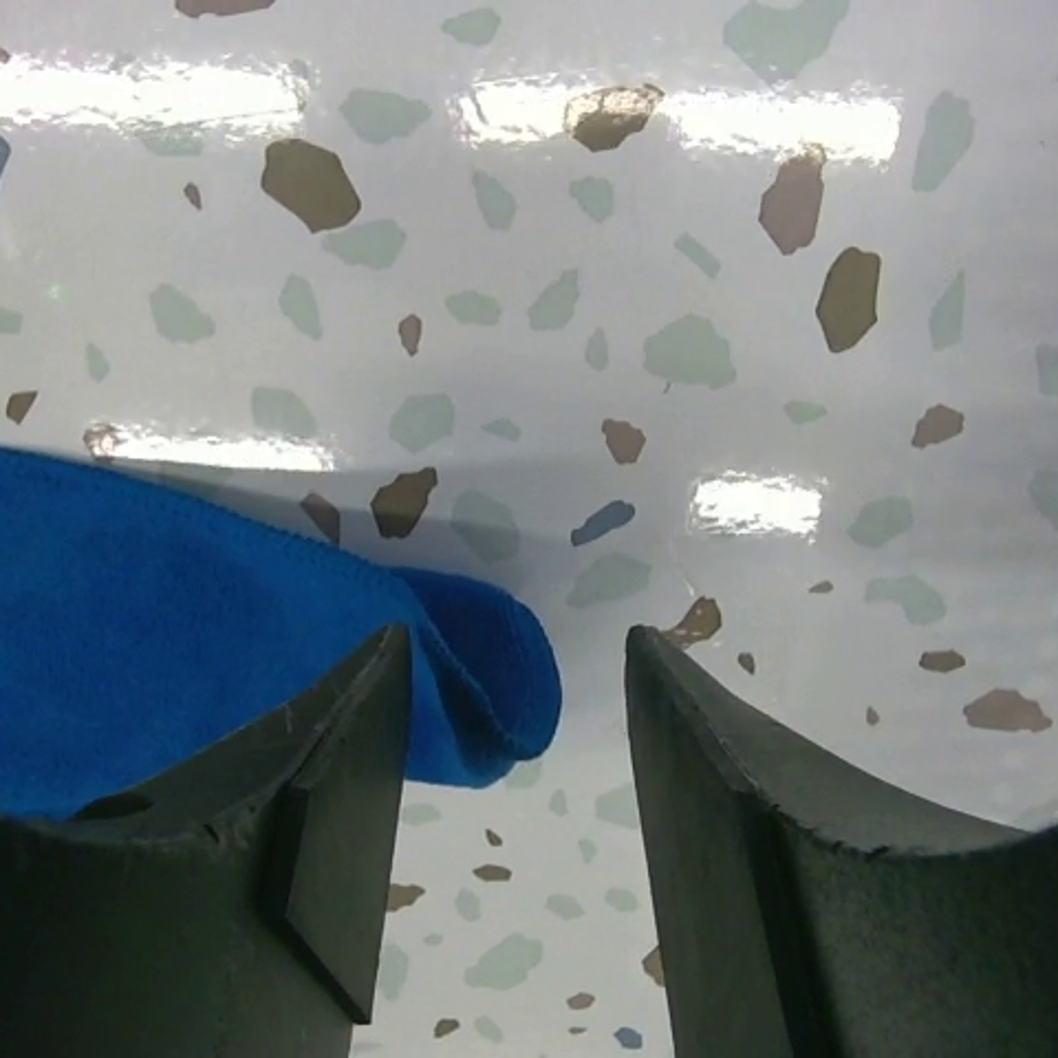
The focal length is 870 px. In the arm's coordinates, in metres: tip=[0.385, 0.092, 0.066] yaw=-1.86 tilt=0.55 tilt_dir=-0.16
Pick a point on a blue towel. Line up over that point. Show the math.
Blue towel: pixel (34, 629)
Going straight down, the gripper lands at: (538, 540)
Error right in the picture ≈ -0.120 m
Error up in the picture ≈ -0.020 m
Picture right, in the arm's axes = (cos(yaw), sin(yaw)) = (cos(-1.86), sin(-1.86)) = (-0.285, -0.958)
Picture up, in the arm's axes = (-sin(yaw), cos(yaw)) = (0.958, -0.285)
Move = error right · picture right + error up · picture up = -0.120 · (-0.285, -0.958) + (-0.020) · (0.958, -0.285) = (0.015, 0.121) m
Target = tip + move = (0.385, 0.092) + (0.015, 0.121) = (0.400, 0.213) m
Length of the move = √(0.015² + 0.121²) = 0.122 m
Already lined up (within 0.02 m)? 0.122 ≥ 0.02, so no
